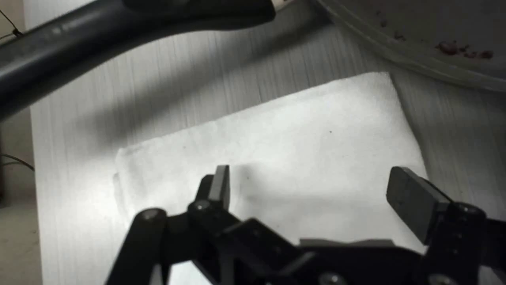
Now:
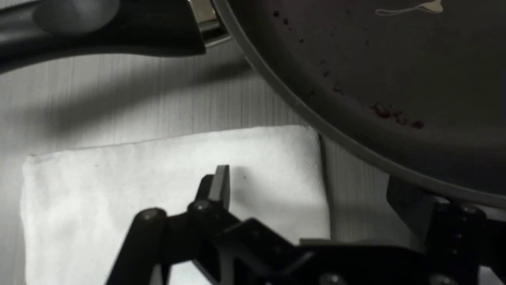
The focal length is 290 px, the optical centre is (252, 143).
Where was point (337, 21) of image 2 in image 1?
out of view
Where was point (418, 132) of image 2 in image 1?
[491, 60]
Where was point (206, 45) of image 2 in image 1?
[276, 8]
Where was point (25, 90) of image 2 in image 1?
[90, 95]
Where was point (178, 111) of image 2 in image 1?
[244, 86]
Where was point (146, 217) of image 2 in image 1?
on the gripper
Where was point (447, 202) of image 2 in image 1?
on the gripper
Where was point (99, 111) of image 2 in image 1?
[166, 101]
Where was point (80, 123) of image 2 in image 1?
[150, 117]
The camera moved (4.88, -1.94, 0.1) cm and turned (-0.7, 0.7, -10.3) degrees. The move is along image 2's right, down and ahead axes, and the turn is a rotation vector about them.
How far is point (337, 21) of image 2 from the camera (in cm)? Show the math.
In image 1: out of view, so can't triangulate
Depth by eye ~ 19.0 cm
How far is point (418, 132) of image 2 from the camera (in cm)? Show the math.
In image 1: (491, 60)
Lens distortion: small
With the camera's turn undone = (491, 60) rotated by (0.7, -0.7, 10.3) degrees = (497, 101)
Parallax in x = 497 - 418 = 79 px
Pixels from centre = 497 - 252 = 245 px
Depth = (focal length * move right - pixels from centre * move ahead) / parallax = (290 * 4.88 - 245 * 0.1) / 79 = (1415.2 - 24.5) / 79 = 1390.7 / 79 = 17.6 cm
